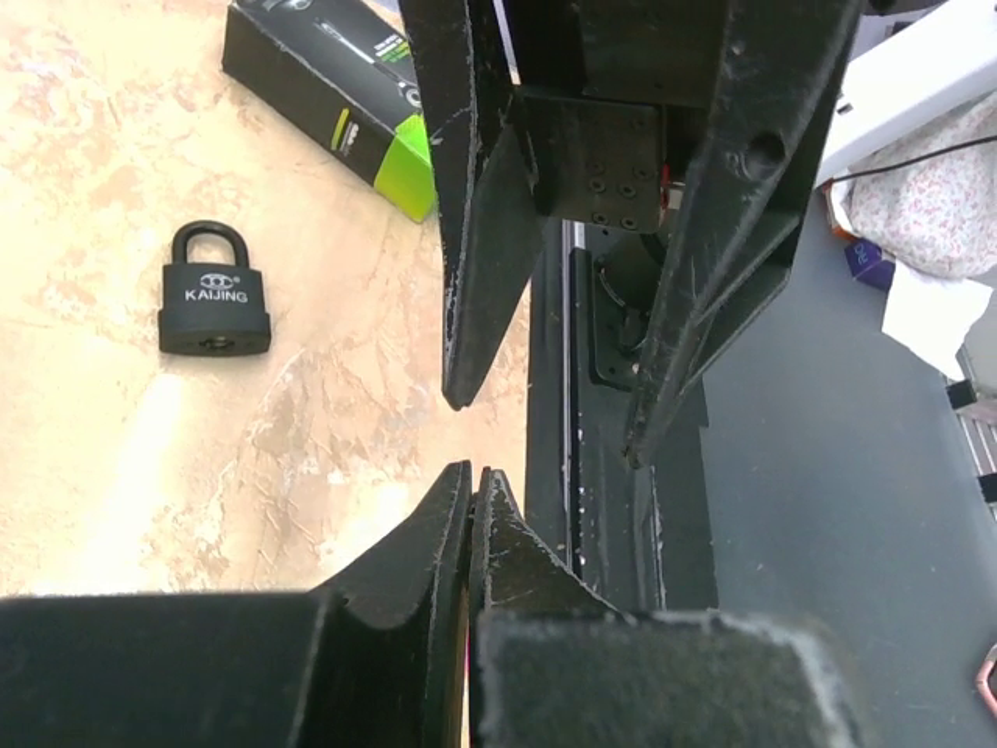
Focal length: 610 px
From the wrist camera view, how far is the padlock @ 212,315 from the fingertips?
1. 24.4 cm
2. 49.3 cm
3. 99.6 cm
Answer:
1. 24.4 cm
